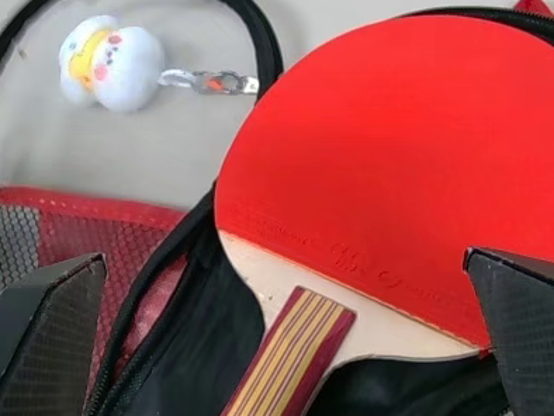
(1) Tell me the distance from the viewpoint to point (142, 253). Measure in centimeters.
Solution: 25.5 cm
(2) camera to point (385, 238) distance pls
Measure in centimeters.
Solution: 22.8 cm
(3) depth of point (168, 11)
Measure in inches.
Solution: 14.2 in
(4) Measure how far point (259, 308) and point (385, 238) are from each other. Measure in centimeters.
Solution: 6.0 cm
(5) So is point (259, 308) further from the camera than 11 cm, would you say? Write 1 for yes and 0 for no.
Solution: 1
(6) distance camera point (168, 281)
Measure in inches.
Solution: 9.5 in
